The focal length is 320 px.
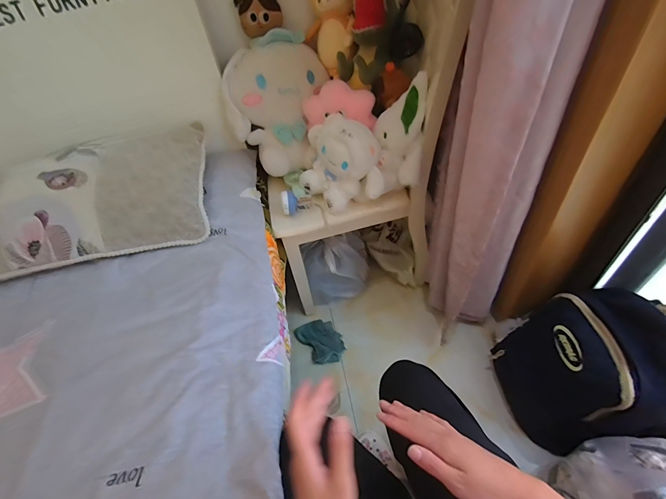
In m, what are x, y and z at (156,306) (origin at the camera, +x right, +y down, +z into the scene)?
(-0.337, 0.108, 0.604)

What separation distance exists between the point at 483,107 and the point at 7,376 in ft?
3.018

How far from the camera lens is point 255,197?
2.624 ft

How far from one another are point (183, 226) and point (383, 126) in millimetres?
510

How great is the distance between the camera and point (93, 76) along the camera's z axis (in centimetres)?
76.7

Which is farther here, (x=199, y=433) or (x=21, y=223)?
(x=21, y=223)

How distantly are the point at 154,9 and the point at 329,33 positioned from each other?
397mm

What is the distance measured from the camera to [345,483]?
0.273 metres

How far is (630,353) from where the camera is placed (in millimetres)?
574

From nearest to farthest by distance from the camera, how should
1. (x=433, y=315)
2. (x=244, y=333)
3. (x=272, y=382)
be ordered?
1. (x=272, y=382)
2. (x=244, y=333)
3. (x=433, y=315)

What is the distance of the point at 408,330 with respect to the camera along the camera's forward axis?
0.996 meters

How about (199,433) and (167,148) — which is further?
(167,148)

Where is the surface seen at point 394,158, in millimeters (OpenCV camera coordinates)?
(146, -217, 756)

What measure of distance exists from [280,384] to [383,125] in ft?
1.974

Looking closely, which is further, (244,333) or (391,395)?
(244,333)

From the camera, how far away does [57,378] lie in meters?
0.530

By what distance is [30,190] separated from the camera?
2.187 ft

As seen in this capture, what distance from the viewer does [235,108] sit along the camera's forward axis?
802 millimetres

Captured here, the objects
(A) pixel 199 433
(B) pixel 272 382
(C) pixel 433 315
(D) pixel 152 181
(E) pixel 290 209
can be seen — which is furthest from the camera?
(C) pixel 433 315

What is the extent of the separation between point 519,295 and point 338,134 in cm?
63.9

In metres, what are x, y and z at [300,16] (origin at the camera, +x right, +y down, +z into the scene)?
(-0.082, -0.591, 0.799)

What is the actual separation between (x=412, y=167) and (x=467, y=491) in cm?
63.3

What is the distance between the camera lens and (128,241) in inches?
26.67
